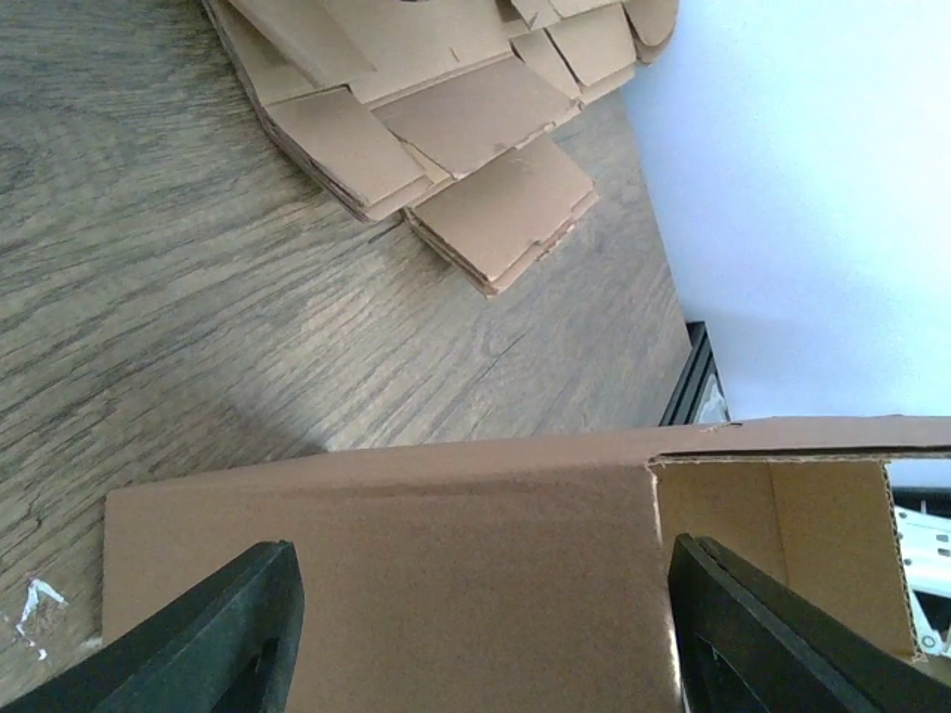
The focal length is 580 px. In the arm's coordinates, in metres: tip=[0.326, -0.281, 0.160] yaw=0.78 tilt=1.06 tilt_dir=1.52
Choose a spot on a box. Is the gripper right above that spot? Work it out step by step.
Box: pixel (483, 575)
Where the gripper would land: (485, 573)
Error right in the picture ≈ -0.002 m
Error up in the picture ≈ 0.001 m
Picture right, in the arm's axes = (cos(yaw), sin(yaw)) = (cos(0.78), sin(0.78)) = (0.711, 0.703)
Picture up, in the arm's axes = (-sin(yaw), cos(yaw)) = (-0.703, 0.711)
Move = error right × picture right + error up × picture up = -0.002 × (0.711, 0.703) + 0.001 × (-0.703, 0.711) = (-0.002, -0.001) m
Target = tip + move = (0.326, -0.281) + (-0.002, -0.001) = (0.324, -0.282) m
Distance to move = √((-0.002)² + (-0.001)²) = 0.002 m
Lined up (within 0.02 m)? 0.002 < 0.02, so yes
